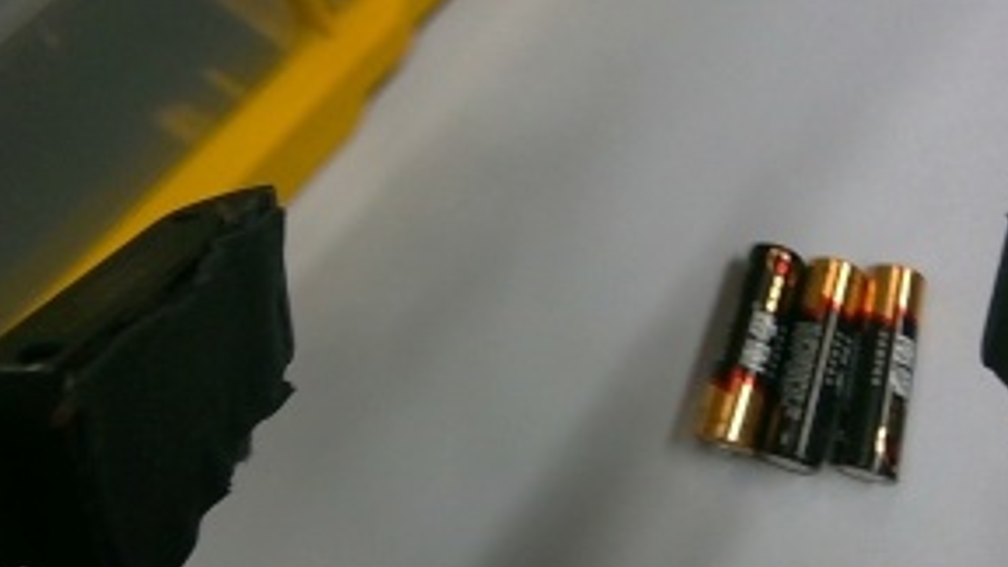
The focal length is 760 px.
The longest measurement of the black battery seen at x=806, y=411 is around 5.0 centimetres.
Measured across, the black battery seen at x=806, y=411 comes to 1.5 centimetres.
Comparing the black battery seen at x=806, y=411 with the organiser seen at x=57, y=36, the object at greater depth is the black battery.
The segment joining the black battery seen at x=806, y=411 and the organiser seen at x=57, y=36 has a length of 16.9 centimetres.
